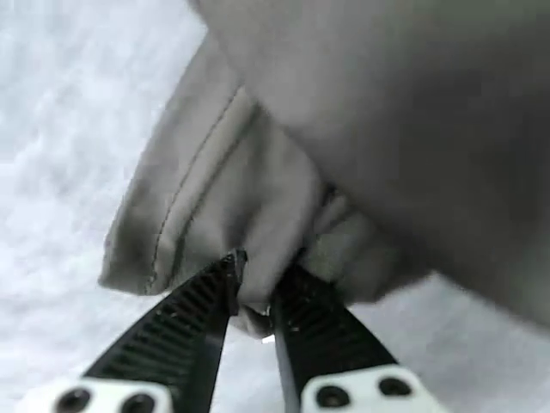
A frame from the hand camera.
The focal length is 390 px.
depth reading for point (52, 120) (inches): 3.9
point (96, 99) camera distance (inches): 3.8
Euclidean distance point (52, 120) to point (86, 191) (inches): 0.8
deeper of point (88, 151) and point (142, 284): point (142, 284)
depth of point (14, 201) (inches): 4.4
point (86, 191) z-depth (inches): 4.3
